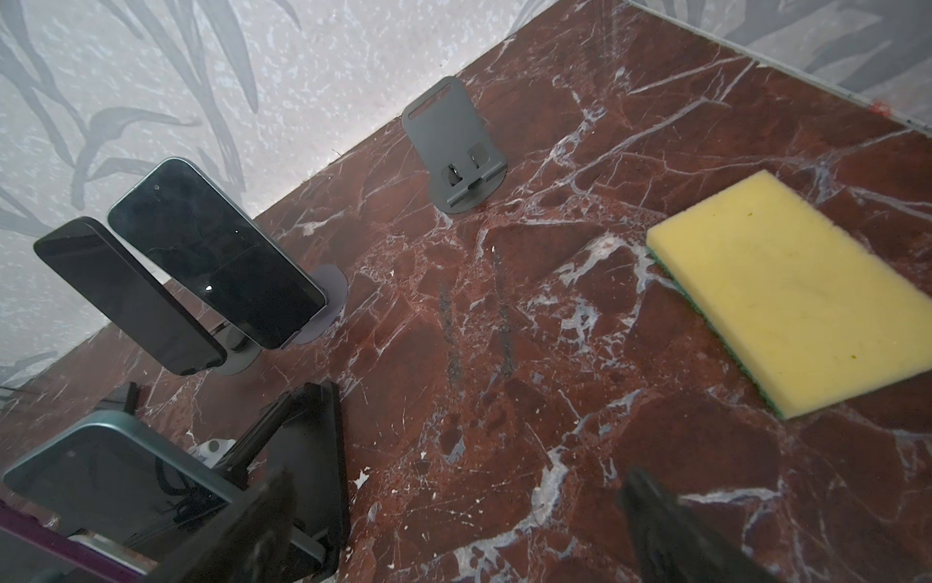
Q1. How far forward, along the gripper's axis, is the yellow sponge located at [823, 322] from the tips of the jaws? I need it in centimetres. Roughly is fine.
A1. 7 cm

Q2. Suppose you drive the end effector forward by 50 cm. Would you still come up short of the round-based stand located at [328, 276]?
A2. no

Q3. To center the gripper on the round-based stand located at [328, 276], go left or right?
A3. left

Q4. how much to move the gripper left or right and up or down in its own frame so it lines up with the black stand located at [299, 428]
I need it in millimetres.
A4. left: 126 mm, then down: 130 mm

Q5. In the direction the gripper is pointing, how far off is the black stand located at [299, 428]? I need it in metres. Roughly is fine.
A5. 0.14 m

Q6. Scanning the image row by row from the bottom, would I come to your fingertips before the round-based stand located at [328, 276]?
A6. yes

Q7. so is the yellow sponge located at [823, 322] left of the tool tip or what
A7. no

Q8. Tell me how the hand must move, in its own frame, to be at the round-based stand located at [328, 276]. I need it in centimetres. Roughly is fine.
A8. left: 13 cm, then down: 6 cm, then forward: 27 cm

